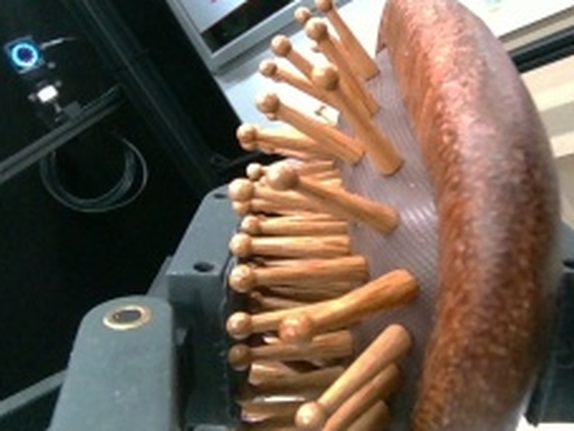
camera range to the surface at 192,56 (feet) = 4.6
closest to lens, the surface at 11,233 or the hairbrush at 414,253 = hairbrush at 414,253
